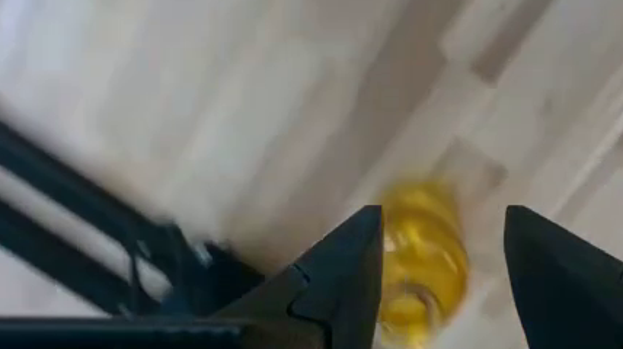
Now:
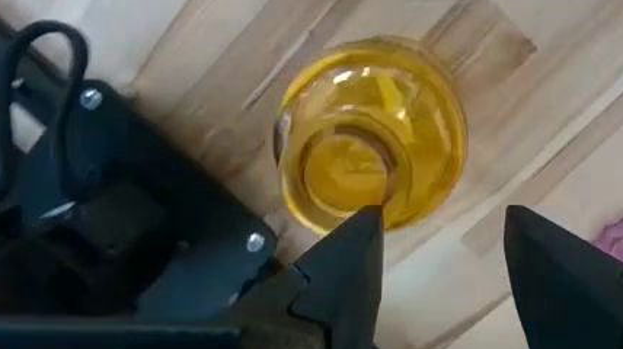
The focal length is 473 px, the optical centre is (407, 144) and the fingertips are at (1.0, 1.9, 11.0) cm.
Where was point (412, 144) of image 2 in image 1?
[438, 274]
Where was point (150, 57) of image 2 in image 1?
[235, 214]
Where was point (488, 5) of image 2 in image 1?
[469, 146]
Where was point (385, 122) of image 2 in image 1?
[418, 278]
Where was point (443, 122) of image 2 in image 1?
[454, 257]
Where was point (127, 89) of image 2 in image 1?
[220, 239]
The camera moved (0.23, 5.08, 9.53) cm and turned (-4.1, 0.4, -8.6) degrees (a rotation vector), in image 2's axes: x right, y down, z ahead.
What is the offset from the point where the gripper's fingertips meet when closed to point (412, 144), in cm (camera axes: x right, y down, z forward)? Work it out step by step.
In image 1: (438, 274)
Lens distortion: small
Corrected for the turn = (438, 274) rotated by (4.1, -0.4, 8.6) degrees = (417, 241)
Shift in y = 241 - 144 = 97 px
Pixels from centre = 241 - 144 = 97 px
Depth = (focal length * move down - pixels from centre * move ahead) / shift = (473 * 5.08 - 97 * 9.53) / 97 = (2402.84 - 924.41) / 97 = 1478.43 / 97 = 15.2 cm
Right of the camera = (x - centre x) * depth / focal length = (412 - 407) * 15.2 / 473 = 0.2 cm
Down from the camera = (y - centre y) * depth / focal length = (144 - 144) * 15.2 / 473 = 0.0 cm
Offset = (right, down, depth) - fingertips = (0.2, 0.0, 15.2) - (1.0, 1.9, 11.0) = (-0.8, -1.9, 4.2) cm
Is that point where the fingertips would close? no
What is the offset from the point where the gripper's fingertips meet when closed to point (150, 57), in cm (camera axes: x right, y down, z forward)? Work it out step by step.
In image 1: (235, 214)
Lens distortion: small
Corrected for the turn = (235, 214) rotated by (4.1, -0.4, 8.6) degrees = (226, 153)
Shift in y = 153 - 57 = 96 px
Pixels from centre = 153 - 144 = 9 px
Depth = (focal length * move down - pixels from centre * move ahead) / shift = (473 * 5.08 - 9 * 9.53) / 96 = (2402.84 - 85.77) / 96 = 2317.07 / 96 = 24.1 cm
Right of the camera = (x - centre x) * depth / focal length = (150 - 407) * 24.1 / 473 = -13.1 cm
Down from the camera = (y - centre y) * depth / focal length = (57 - 144) * 24.1 / 473 = -4.4 cm
Offset = (right, down, depth) - fingertips = (-13.1, -4.4, 24.1) - (1.0, 1.9, 11.0) = (-14.1, -6.3, 13.1) cm
Is that point where the fingertips would close? no
